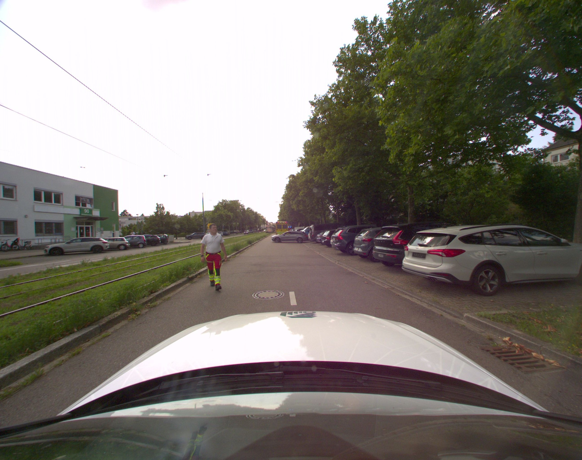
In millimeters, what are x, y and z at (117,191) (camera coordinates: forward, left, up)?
(38724, 31663, 6475)

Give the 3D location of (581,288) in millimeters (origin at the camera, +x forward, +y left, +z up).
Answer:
(4886, -6427, -1321)

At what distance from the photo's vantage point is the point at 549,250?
4.88 meters

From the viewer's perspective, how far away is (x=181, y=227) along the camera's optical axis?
53.0m

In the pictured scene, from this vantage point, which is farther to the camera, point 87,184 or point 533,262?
point 87,184

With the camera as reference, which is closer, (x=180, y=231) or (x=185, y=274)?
(x=185, y=274)

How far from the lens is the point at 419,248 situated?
5.33 m

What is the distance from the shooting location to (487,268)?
464 centimetres

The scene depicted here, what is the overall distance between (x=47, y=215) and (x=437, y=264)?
133 feet

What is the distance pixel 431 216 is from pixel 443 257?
1457 inches

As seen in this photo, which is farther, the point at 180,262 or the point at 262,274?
the point at 180,262

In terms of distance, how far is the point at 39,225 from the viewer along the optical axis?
97.7 feet

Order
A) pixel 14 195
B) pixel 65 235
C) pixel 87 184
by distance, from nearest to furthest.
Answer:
pixel 14 195 → pixel 65 235 → pixel 87 184

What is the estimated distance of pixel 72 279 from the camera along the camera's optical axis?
25.1ft

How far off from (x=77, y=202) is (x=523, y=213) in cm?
5409

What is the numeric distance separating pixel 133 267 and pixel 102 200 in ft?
118

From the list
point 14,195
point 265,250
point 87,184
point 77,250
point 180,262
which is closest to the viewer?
point 180,262

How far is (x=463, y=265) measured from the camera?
15.2 feet

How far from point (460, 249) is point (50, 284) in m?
11.6

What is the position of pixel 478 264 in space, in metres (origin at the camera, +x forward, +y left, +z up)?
(4.65, -3.91, -0.76)

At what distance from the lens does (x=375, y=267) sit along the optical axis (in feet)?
27.5

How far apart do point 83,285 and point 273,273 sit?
5775 millimetres

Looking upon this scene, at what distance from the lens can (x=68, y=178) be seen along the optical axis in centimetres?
2997
